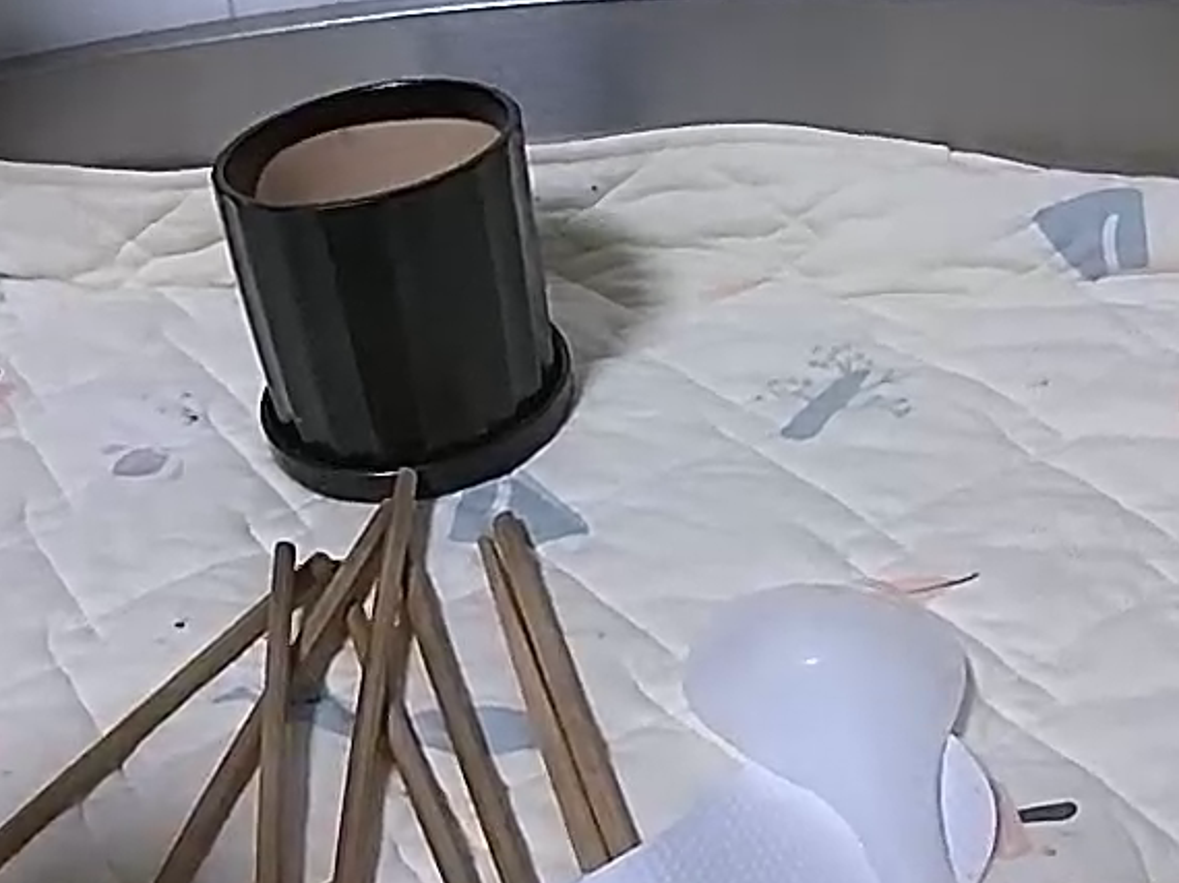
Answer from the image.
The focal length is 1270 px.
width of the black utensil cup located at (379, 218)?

9.6 cm, roughly.

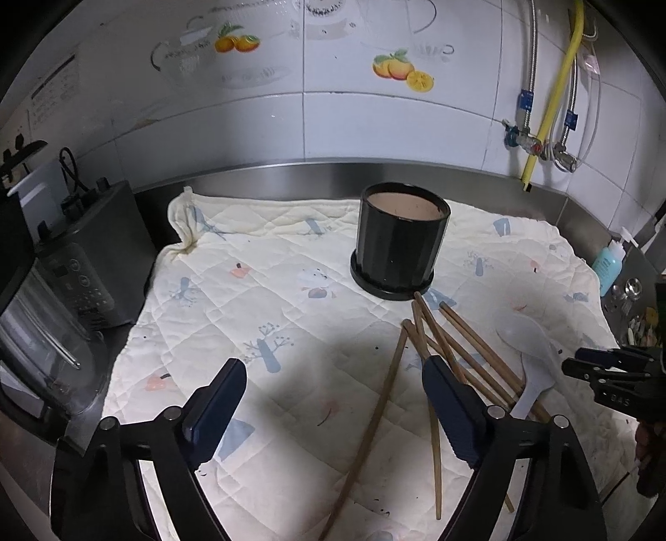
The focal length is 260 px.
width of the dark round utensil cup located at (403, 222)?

9.4 cm, roughly.

